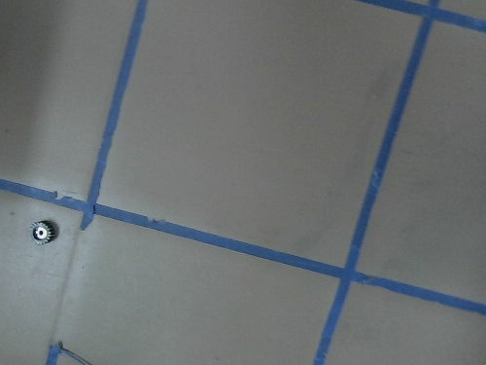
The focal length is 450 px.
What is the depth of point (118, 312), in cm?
43.1
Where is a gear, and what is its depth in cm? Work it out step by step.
Location: (43, 230)
Edges: (32, 234), (57, 229)
Apparent size = √((57 − 32)² + (234 − 229)²) = 25 px
True size ≈ 2.4 cm
Distance from the camera = focal length × true size ÷ apparent size = 450 × 2.4 ÷ 25 = 43.2 cm
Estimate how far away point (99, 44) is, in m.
0.405
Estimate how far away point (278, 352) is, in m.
0.428
